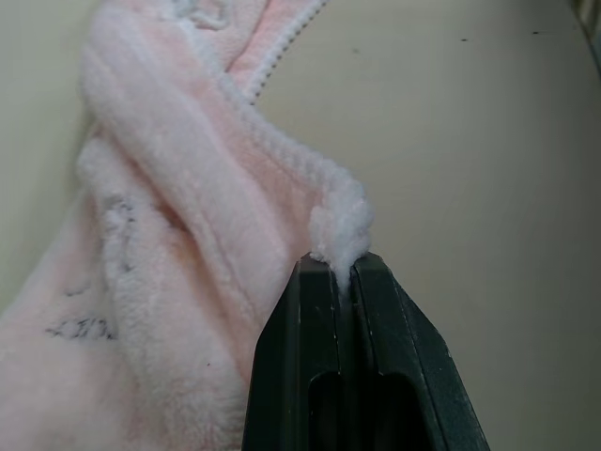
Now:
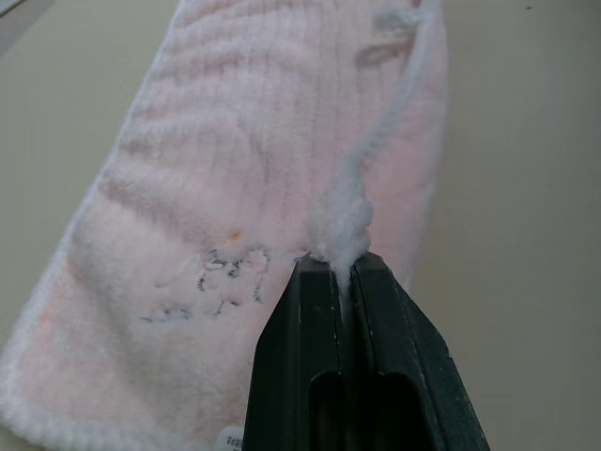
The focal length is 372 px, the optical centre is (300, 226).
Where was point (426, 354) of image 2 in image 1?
on the gripper
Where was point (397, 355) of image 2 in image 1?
on the gripper
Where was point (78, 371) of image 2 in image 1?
out of view
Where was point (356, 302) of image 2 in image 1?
on the gripper
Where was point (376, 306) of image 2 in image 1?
on the gripper
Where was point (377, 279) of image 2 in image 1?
on the gripper
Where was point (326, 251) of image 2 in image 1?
moved
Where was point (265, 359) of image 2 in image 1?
on the gripper
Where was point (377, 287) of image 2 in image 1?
on the gripper
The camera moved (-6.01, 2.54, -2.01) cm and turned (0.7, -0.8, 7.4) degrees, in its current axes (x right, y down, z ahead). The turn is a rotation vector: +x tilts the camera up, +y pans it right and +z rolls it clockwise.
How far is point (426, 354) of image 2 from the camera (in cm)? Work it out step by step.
Same point in image 1: it moves with the camera, so can't triangulate
Depth ~ 6.3 cm
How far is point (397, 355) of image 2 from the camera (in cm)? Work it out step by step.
Same point in image 1: it moves with the camera, so can't triangulate
Depth ~ 6.0 cm
